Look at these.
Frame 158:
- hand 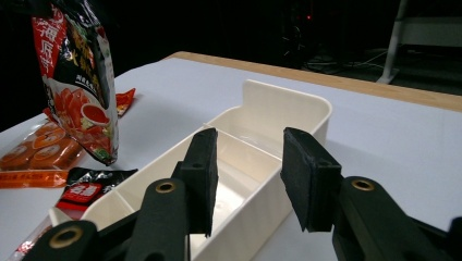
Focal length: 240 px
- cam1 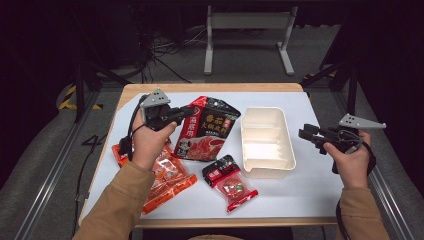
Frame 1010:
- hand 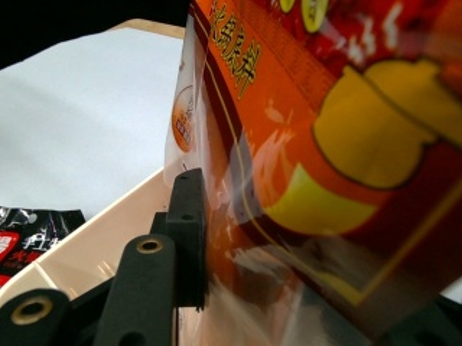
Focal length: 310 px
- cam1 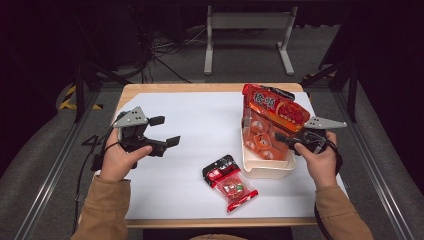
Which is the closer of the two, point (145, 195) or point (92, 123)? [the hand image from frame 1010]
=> point (145, 195)
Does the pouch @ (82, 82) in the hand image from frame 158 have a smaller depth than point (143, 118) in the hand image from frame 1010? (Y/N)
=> Y
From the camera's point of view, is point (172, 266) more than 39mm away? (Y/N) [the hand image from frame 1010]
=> Y
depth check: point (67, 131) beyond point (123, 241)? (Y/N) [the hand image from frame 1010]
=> Y
